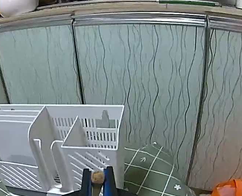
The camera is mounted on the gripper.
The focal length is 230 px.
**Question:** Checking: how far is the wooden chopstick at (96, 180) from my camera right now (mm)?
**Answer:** 113 mm

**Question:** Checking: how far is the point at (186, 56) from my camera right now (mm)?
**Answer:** 671 mm

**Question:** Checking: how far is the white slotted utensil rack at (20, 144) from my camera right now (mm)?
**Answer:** 356 mm

